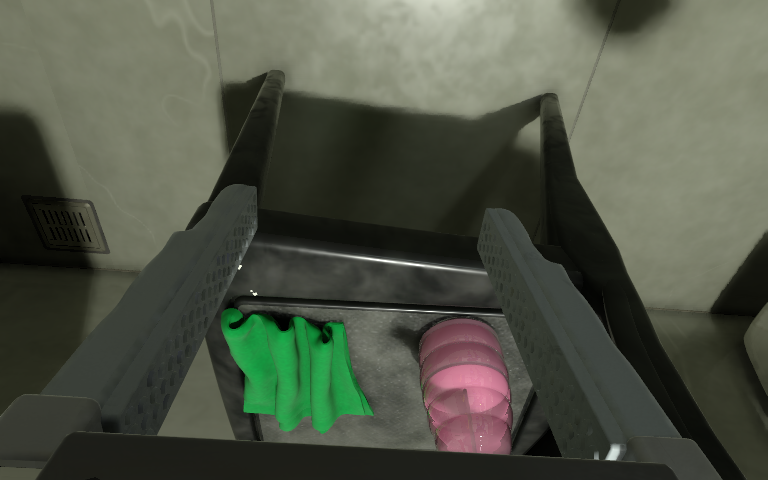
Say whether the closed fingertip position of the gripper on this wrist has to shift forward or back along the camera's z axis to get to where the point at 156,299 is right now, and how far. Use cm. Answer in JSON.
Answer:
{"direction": "back", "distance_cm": 6.9}

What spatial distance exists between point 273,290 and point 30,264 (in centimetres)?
87.0

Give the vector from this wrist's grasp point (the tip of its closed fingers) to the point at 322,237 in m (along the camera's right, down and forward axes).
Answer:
(-0.052, 0.006, 0.258)

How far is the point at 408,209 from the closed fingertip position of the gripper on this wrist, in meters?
0.752

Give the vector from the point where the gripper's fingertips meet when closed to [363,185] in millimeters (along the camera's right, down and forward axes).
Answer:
(-34, -96, 716)

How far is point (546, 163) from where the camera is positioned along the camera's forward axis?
602 mm

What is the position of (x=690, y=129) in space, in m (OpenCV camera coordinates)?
(0.535, -0.193, 0.809)

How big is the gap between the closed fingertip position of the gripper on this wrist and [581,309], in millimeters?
80

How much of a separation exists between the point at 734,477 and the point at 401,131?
658 mm

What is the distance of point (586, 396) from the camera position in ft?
0.291

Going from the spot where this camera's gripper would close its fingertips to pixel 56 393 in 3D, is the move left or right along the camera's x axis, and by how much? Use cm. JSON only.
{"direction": "left", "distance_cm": 4.8}

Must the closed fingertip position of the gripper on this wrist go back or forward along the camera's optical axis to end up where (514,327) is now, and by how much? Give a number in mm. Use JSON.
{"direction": "back", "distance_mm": 39}

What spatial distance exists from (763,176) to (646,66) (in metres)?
0.349

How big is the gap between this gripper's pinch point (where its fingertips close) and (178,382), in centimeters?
8.8

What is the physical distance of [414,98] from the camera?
30.69 inches

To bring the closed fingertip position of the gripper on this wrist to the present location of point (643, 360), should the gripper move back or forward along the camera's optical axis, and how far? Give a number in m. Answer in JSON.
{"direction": "forward", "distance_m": 0.180}

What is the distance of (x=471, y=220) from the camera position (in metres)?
0.931

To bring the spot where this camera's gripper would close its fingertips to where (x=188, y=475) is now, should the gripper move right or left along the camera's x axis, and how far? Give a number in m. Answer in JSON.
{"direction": "left", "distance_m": 0.019}

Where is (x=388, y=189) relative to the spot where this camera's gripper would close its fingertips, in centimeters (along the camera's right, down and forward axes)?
(1.3, -8.9, 72.1)

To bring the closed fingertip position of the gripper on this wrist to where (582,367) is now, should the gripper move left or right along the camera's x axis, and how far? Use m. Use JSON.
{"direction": "right", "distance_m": 0.046}
